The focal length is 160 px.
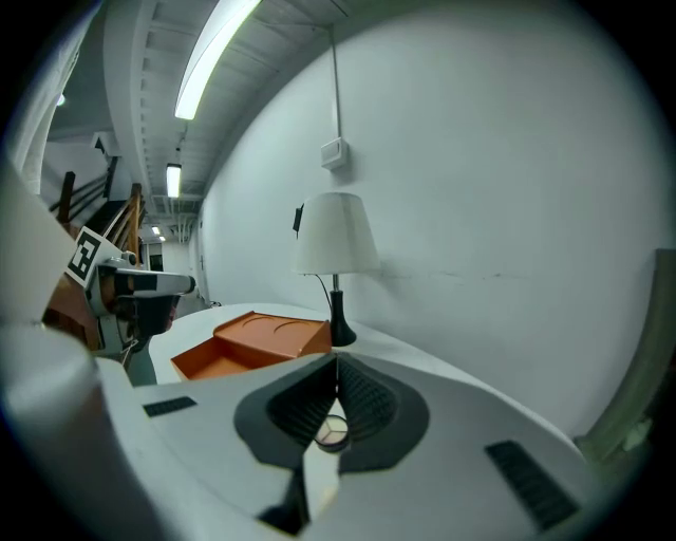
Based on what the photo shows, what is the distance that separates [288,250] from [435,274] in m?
0.607

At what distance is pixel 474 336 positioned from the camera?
0.312m

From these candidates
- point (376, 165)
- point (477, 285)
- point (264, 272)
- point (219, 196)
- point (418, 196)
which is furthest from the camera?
point (219, 196)

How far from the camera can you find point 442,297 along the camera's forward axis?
36.2 centimetres

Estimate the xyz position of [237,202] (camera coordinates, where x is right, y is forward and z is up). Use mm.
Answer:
(-854, 1137, 590)

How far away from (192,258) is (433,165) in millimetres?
5214

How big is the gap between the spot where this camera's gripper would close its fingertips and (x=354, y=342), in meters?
0.326

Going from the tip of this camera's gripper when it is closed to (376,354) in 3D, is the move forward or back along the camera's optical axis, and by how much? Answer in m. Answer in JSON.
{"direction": "forward", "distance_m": 0.235}

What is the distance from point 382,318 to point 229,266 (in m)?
1.513

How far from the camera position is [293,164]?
2.147 ft

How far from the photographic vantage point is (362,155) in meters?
0.446

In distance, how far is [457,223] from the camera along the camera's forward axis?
32.1cm

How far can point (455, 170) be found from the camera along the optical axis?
30.1 cm

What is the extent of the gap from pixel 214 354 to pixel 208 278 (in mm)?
2878

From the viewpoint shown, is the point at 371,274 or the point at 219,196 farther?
the point at 219,196

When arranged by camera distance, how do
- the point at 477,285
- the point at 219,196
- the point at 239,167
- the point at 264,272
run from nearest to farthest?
the point at 477,285, the point at 264,272, the point at 239,167, the point at 219,196

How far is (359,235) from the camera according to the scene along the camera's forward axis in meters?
0.316

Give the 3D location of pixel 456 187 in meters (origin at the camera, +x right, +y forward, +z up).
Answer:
(0.284, 0.308, 0.207)

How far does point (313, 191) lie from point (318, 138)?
238 millimetres

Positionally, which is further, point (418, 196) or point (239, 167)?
point (239, 167)

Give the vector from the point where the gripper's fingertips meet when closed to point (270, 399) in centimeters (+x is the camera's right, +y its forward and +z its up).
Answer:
(-1.9, -5.9, 0.5)

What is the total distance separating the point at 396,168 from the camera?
1.282 ft

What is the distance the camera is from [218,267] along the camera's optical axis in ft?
5.664

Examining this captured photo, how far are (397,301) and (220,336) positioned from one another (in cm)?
46.0

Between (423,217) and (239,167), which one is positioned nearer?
(423,217)

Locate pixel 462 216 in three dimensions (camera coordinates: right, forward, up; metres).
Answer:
(0.291, 0.313, 0.135)

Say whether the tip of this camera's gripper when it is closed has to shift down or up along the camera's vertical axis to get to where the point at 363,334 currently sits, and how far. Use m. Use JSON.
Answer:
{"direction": "down", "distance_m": 0.126}
